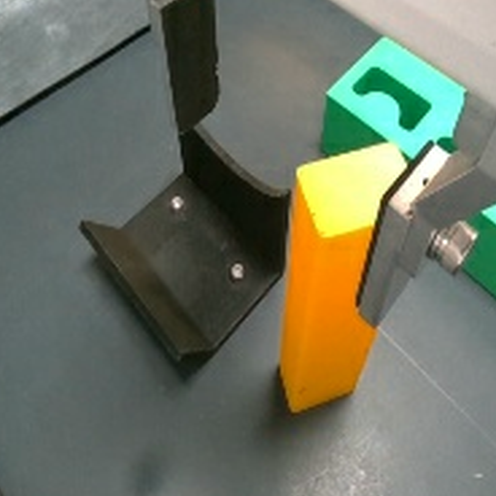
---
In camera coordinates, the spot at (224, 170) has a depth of 0.329 m.
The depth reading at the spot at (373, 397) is 0.295 m.
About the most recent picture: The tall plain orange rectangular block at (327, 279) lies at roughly 0.191 m from the camera.
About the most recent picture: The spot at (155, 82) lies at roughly 0.459 m from the camera.
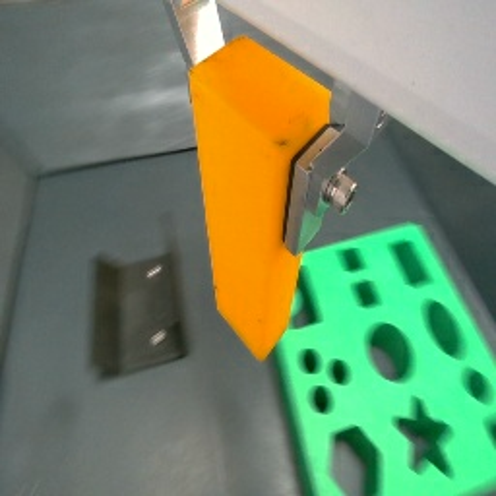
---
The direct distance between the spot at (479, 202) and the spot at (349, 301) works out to 0.233 m.
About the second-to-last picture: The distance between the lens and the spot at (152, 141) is 0.417 m.
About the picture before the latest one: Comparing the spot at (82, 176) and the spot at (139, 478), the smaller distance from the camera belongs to the spot at (139, 478).
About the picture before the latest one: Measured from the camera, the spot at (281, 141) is 0.415 m away.
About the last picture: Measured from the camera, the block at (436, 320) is 0.379 m away.
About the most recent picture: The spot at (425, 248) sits 0.402 m from the camera.
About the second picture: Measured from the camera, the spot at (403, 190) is 0.515 m away.
